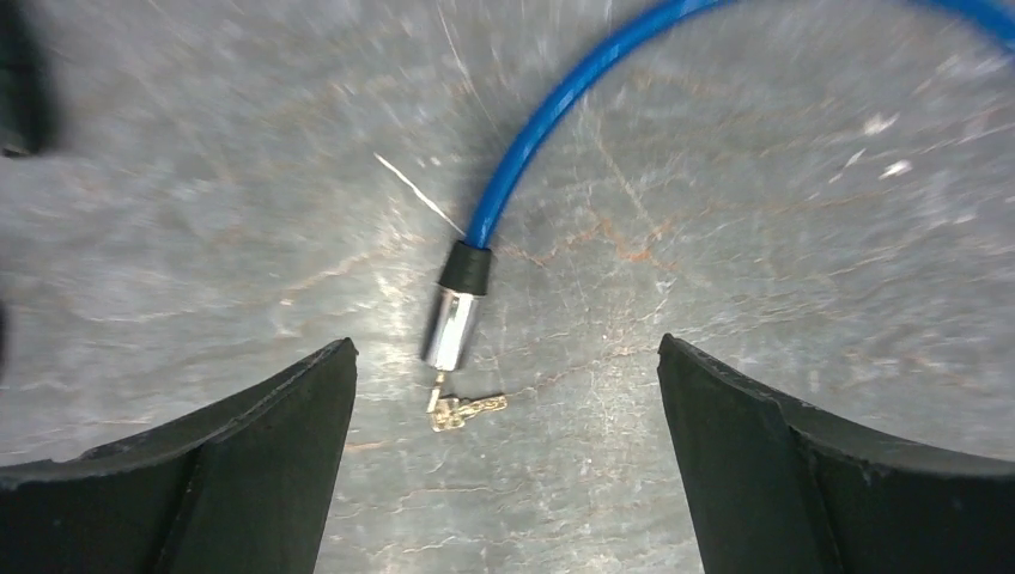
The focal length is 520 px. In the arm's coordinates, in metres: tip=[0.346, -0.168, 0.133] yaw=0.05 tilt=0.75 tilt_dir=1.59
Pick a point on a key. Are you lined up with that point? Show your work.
Key: at (449, 405)
Where the gripper would land if lowered straight down: (505, 296)
Error right in the picture ≈ -0.029 m
Error up in the picture ≈ -0.059 m
Picture right, in the arm's axes = (cos(yaw), sin(yaw)) = (cos(0.05), sin(0.05)) = (0.999, 0.050)
Picture up, in the arm's axes = (-sin(yaw), cos(yaw)) = (-0.050, 0.999)
Move = error right × picture right + error up × picture up = -0.029 × (0.999, 0.050) + (-0.059) × (-0.050, 0.999) = (-0.026, -0.060) m
New position = tip + move = (0.346, -0.168) + (-0.026, -0.060) = (0.320, -0.228) m
Distance to move = √((-0.026)² + (-0.060)²) = 0.065 m
Lined up (within 0.02 m)? 0.065 ≥ 0.02, so no
